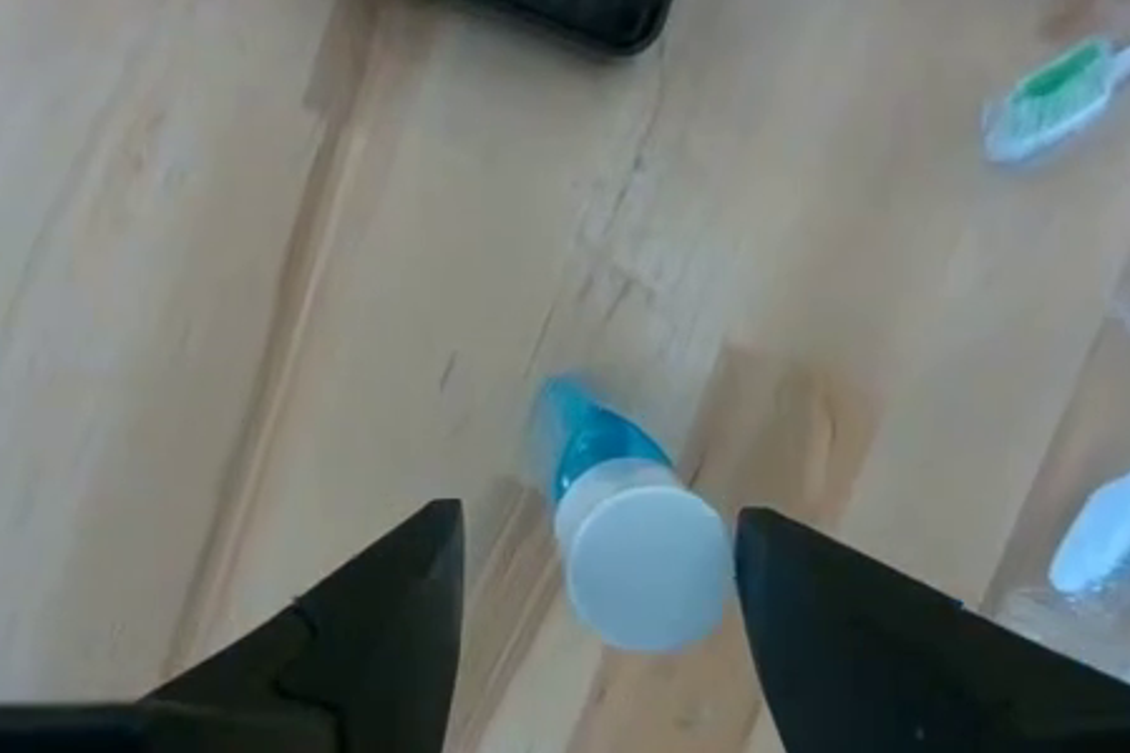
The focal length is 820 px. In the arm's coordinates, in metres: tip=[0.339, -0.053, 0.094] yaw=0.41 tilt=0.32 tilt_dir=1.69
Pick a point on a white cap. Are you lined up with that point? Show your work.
White cap: at (668, 590)
Where the gripper would land: (540, 465)
Gap right in the picture ≈ 0.007 m
Gap up in the picture ≈ -0.005 m
Picture right, in the arm's axes = (cos(yaw), sin(yaw)) = (cos(0.41), sin(0.41)) = (0.917, 0.399)
Picture up, in the arm's axes = (-sin(yaw), cos(yaw)) = (-0.399, 0.917)
Move = gap right × picture right + gap up × picture up = 0.007 × (0.917, 0.399) + (-0.005) × (-0.399, 0.917) = (0.008, -0.002) m
Goal = tip + move = (0.339, -0.053) + (0.008, -0.002) = (0.347, -0.055) m
Length of the move = √(0.008² + (-0.002)²) = 0.008 m
Lined up (within 0.02 m)? 0.008 < 0.02, so yes
